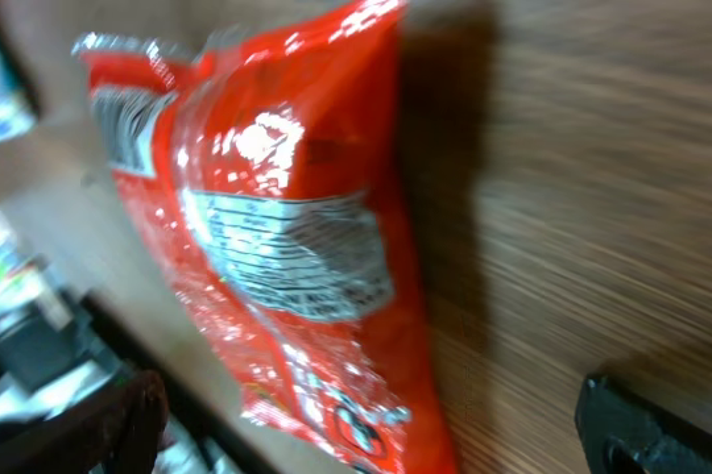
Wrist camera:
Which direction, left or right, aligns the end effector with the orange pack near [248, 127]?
left
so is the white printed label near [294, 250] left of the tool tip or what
yes
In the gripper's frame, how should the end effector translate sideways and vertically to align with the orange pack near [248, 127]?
left by 22 millimetres; up by 57 millimetres
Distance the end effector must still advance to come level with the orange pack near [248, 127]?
7 millimetres
